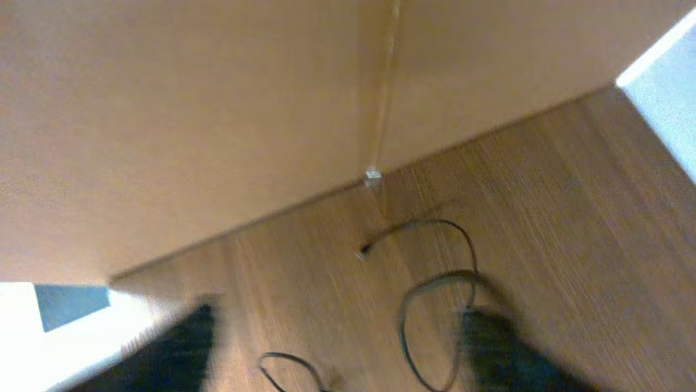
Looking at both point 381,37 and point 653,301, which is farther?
point 653,301

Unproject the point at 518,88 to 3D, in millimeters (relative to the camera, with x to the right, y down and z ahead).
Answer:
(207, -132, 430)

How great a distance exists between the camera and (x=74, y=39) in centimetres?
16.3

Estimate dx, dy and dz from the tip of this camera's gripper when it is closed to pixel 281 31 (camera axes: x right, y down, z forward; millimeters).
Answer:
(-39, -131, 112)

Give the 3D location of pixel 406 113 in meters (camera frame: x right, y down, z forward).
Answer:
(0.060, -0.087, 0.370)

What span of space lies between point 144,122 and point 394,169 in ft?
1.154

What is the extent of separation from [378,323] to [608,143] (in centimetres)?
43.4

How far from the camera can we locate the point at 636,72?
515 mm

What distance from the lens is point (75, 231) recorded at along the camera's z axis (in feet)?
1.070

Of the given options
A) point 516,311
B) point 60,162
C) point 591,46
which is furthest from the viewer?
point 516,311

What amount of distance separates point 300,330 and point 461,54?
1.200 feet

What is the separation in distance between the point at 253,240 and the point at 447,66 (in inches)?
13.09

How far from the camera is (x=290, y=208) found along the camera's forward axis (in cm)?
50.3

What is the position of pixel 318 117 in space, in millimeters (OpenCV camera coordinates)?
(-27, -70, 311)

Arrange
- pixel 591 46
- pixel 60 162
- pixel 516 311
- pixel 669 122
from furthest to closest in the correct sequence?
pixel 669 122
pixel 516 311
pixel 591 46
pixel 60 162

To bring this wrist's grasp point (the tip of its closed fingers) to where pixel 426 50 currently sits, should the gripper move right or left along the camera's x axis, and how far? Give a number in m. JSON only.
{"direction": "right", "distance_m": 0.063}

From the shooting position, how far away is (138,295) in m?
0.471

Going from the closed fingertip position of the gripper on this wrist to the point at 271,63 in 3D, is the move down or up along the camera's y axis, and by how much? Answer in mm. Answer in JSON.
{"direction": "up", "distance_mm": 120}

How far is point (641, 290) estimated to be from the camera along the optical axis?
457 mm

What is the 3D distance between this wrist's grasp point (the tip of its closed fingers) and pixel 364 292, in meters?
0.382

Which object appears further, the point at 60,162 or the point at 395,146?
the point at 395,146

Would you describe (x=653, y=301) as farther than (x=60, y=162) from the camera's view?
Yes

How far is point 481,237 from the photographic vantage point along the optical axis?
485mm

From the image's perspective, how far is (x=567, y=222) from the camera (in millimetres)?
489

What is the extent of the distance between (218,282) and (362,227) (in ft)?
0.687

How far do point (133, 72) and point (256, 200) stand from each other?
0.824ft

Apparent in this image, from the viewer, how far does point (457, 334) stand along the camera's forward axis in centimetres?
44.5
